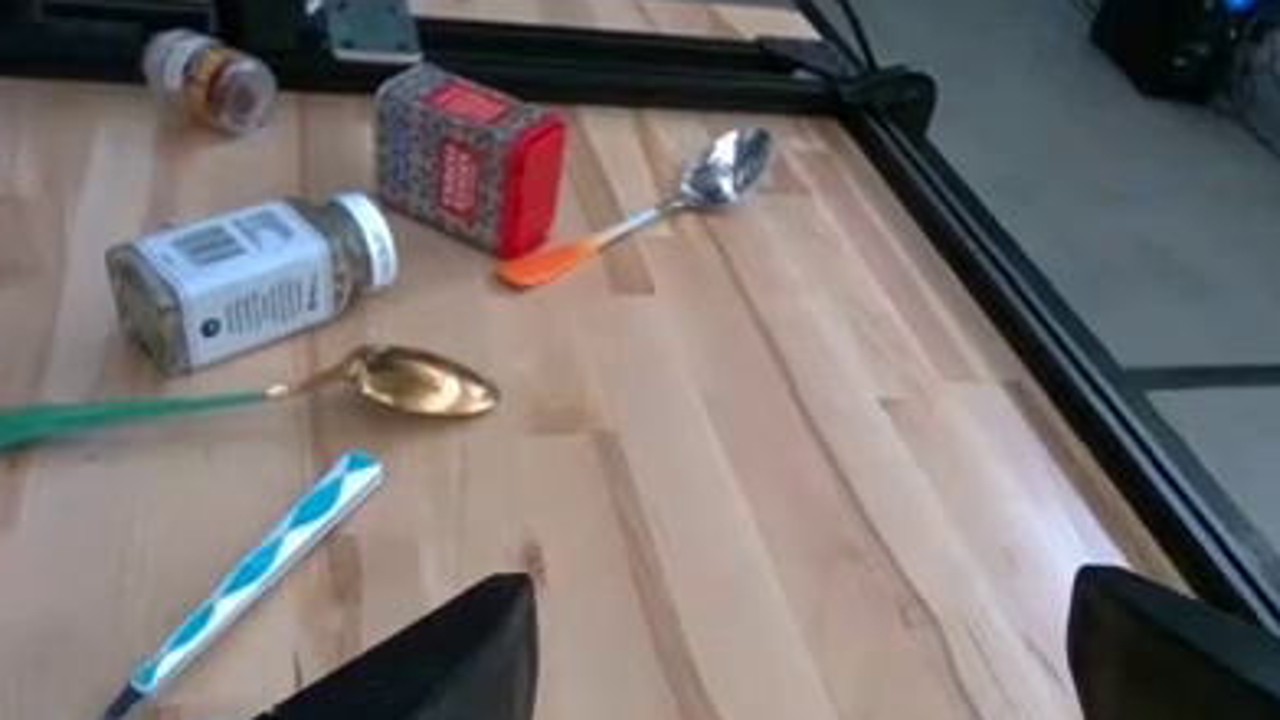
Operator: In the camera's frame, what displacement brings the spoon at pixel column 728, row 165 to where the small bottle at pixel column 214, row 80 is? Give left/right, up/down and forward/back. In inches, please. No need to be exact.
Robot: left: 10 in / up: 1 in / back: 2 in
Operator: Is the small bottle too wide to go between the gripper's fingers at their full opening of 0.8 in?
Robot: yes
